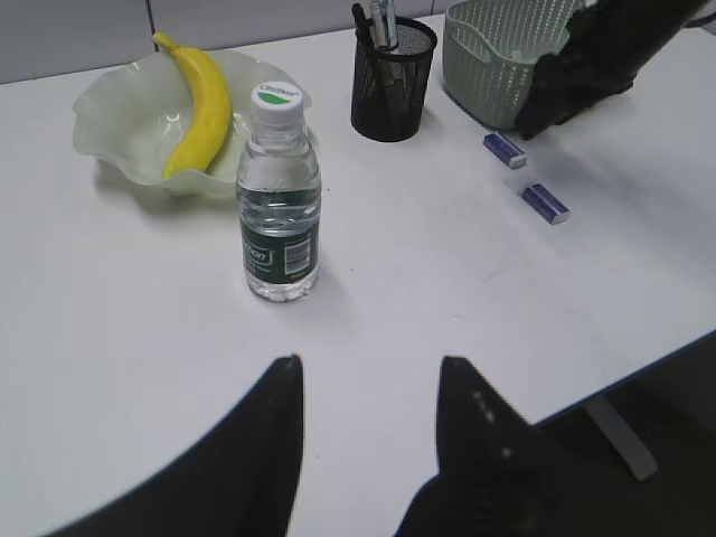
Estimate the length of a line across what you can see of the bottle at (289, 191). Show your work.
True size ≈ 5.4 cm
Opposite edges: (237, 191), (320, 191)
Apparent size = 320 − 237 = 83 px
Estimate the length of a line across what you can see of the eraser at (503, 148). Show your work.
True size ≈ 5.0 cm
Opposite edges: (488, 135), (522, 165)
Apparent size = √((522 − 488)² + (165 − 135)²) = 45 px
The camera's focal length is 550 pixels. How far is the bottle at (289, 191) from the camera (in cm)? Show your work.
Depth = focal length × true size ÷ apparent size = 550 × 5.4 ÷ 83 = 35.8 cm
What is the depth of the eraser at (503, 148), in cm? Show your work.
Depth = focal length × true size ÷ apparent size = 550 × 5.0 ÷ 45 = 61.1 cm
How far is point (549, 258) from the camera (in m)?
0.49
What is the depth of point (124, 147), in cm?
53.0
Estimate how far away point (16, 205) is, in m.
0.48
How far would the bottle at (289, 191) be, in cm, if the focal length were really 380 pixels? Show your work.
Depth = focal length × true size ÷ apparent size = 380 × 5.4 ÷ 83 = 24.7 cm
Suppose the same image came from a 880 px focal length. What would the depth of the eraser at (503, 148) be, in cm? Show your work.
Depth = focal length × true size ÷ apparent size = 880 × 5.0 ÷ 45 = 97.8 cm
